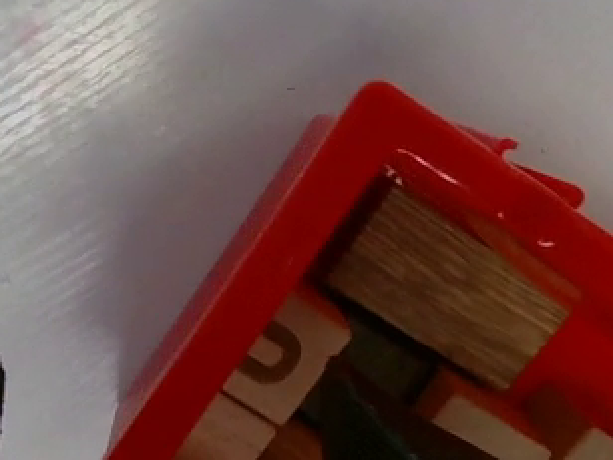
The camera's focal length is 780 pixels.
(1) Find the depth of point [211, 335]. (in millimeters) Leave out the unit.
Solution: 135
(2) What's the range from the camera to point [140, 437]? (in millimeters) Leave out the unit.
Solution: 138
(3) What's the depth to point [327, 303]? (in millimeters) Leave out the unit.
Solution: 197
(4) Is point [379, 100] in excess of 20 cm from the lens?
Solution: no
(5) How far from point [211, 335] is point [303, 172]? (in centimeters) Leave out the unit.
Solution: 3.2
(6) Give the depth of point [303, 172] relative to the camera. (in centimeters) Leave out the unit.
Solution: 13.1
